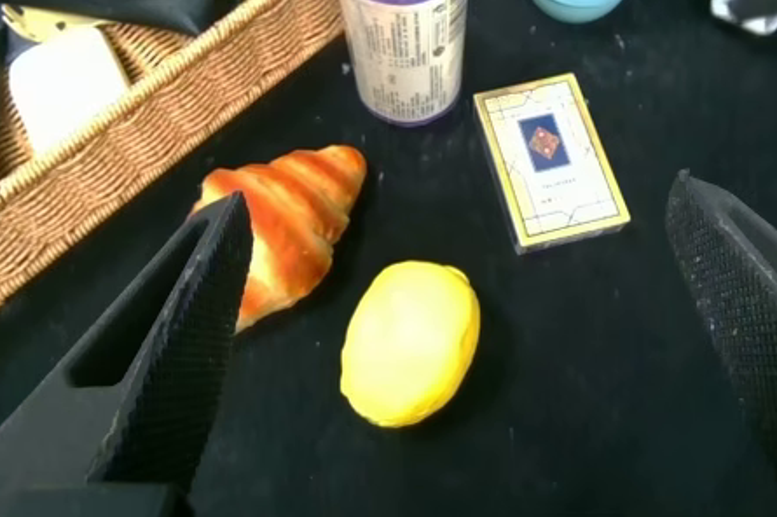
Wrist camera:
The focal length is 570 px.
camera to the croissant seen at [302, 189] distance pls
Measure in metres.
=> 0.294
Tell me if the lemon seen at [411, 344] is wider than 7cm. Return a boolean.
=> false
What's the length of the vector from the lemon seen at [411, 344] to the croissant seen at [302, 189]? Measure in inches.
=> 4.0
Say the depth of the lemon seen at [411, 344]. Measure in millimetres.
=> 247
